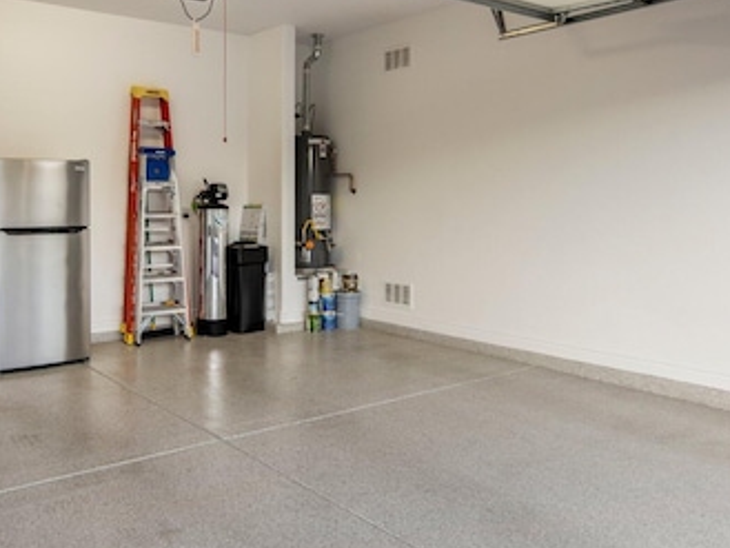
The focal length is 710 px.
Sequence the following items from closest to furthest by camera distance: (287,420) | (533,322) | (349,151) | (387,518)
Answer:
(387,518), (287,420), (533,322), (349,151)

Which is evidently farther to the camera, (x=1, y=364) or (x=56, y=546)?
(x=1, y=364)

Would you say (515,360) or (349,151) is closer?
(515,360)

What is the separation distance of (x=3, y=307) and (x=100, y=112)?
2.16m

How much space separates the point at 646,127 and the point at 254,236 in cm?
366

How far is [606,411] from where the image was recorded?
4.83 metres

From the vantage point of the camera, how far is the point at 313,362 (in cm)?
587

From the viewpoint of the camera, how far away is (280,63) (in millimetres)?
6906

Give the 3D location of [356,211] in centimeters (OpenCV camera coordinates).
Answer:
(-12, -65, 750)

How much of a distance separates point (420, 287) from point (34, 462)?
4.20m

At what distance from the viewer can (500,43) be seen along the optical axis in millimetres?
6179

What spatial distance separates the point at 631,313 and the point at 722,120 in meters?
1.43

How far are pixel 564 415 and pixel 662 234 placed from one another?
153 centimetres

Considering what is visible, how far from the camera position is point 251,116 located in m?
7.32

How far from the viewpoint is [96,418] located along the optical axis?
420cm

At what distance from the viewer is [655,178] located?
5.27 meters

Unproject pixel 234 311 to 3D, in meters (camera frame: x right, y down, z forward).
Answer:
(-1.32, 0.37, 6.96)

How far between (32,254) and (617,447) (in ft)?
13.9

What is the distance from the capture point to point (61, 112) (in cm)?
603

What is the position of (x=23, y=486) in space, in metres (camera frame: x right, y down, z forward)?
(-1.58, 0.99, 3.12)

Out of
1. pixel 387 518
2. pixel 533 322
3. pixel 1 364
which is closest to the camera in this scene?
pixel 387 518

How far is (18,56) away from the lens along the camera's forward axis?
226 inches
